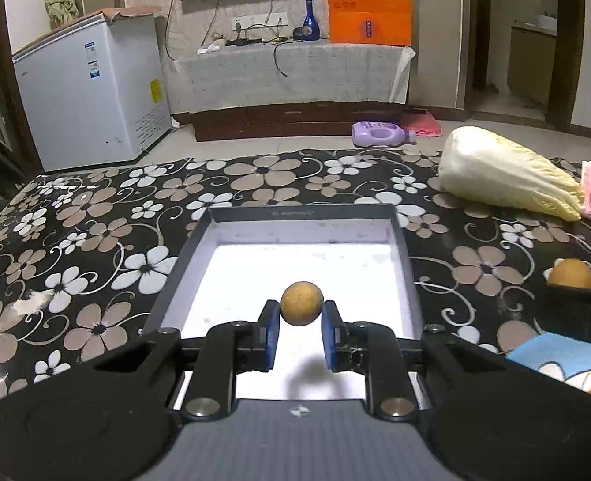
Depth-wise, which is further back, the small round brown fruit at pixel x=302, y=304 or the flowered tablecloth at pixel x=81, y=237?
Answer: the flowered tablecloth
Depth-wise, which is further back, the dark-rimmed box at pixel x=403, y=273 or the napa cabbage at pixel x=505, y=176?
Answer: the napa cabbage
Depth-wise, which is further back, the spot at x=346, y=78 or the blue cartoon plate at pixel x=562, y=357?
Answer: the spot at x=346, y=78
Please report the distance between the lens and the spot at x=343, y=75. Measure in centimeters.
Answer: about 148.7 cm
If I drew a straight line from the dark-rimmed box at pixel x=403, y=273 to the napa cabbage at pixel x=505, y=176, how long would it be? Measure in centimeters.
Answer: about 19.1 cm
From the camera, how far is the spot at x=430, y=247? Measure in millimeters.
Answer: about 302 mm
